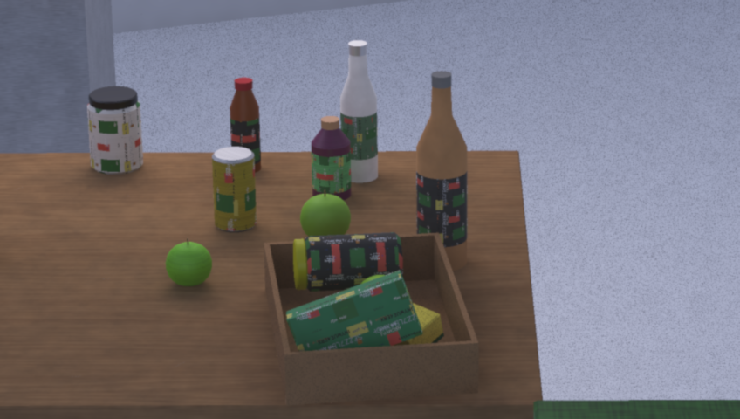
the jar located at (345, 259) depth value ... 3.43 m.
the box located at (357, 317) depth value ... 3.23 m.
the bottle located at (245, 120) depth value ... 3.97 m.
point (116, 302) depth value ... 3.55 m.
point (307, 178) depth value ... 3.99 m.
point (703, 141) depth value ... 6.03 m.
